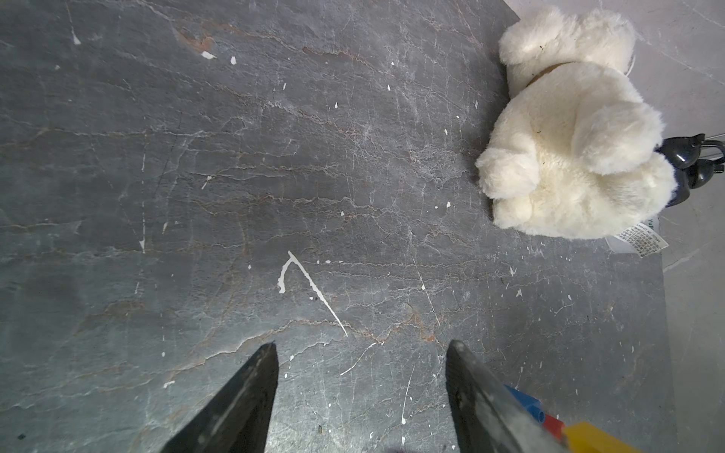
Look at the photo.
Since the pale hooked scratch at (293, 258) won't move, the plush toy must go to the left in the image to meet it.
best vertical move in the frame to get closer to the plush toy: up
The answer for where the pale hooked scratch is vertically in the image relative to the plush toy is down.
